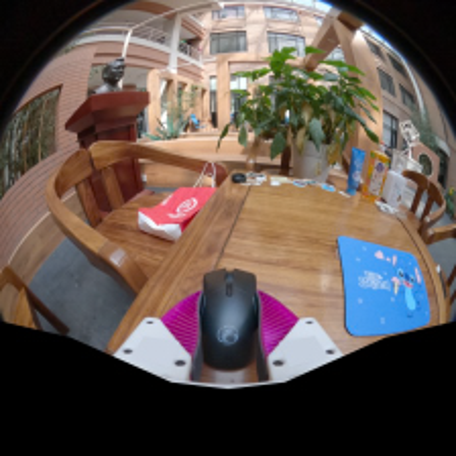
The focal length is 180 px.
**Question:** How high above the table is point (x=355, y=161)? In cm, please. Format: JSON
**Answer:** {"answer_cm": 11.6}

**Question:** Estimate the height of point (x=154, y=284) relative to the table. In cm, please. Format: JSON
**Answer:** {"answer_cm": 0.0}

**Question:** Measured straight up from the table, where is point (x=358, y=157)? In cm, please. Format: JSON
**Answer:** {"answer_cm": 13.2}

